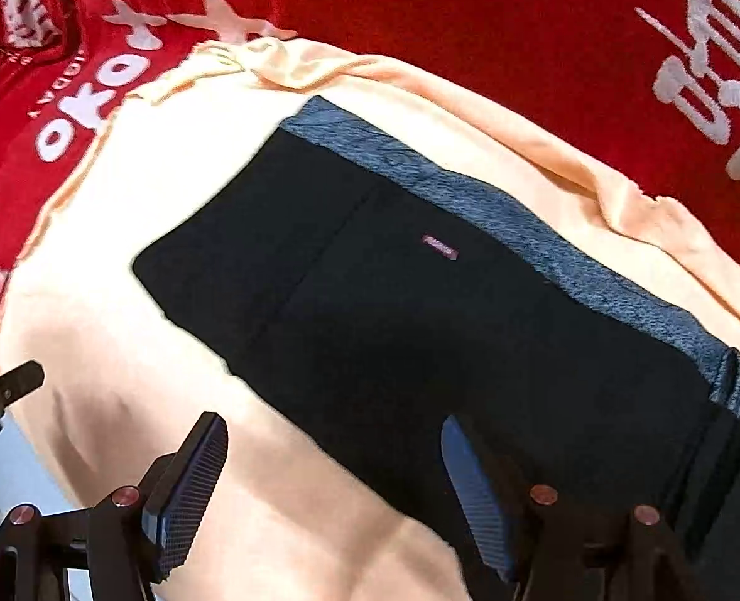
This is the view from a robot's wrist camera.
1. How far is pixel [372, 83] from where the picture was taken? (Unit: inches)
11.2 inches
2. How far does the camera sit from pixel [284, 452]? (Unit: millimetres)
218 millimetres
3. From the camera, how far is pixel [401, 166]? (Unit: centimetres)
23.6 centimetres
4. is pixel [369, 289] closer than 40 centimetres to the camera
Yes
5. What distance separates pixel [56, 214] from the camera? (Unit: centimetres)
28.6 centimetres
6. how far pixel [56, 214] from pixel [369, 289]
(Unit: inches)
12.9 inches
